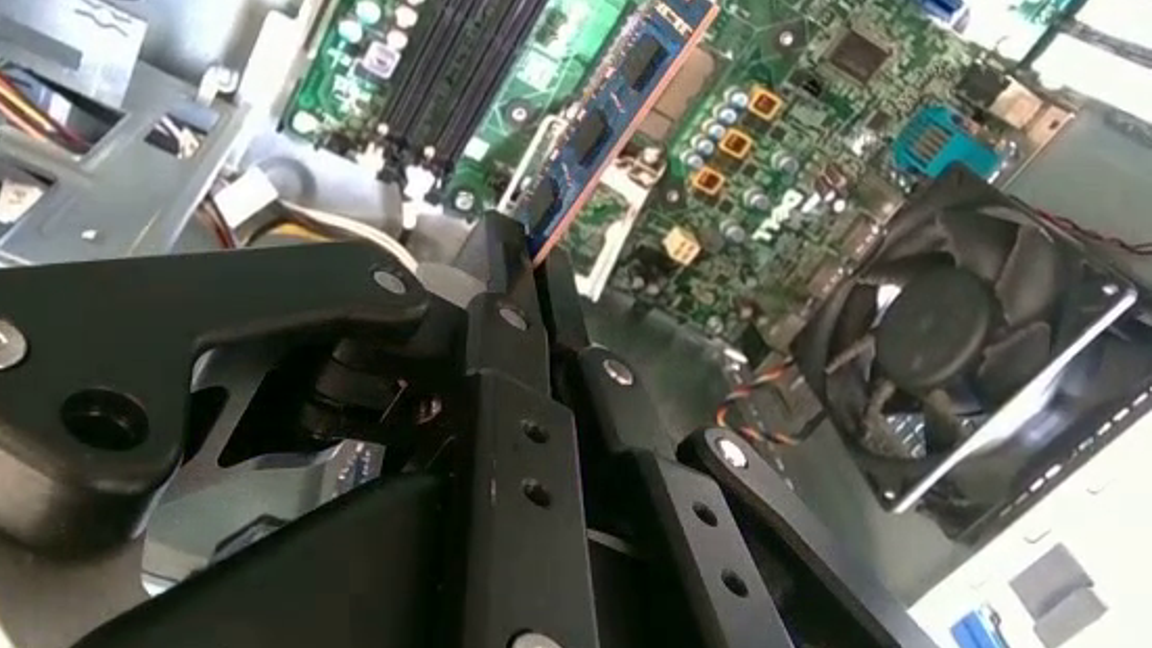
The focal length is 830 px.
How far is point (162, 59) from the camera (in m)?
0.33
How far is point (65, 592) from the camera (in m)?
0.07
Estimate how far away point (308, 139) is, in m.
0.33
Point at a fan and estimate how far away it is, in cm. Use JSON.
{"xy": [973, 335], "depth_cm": 25.5}
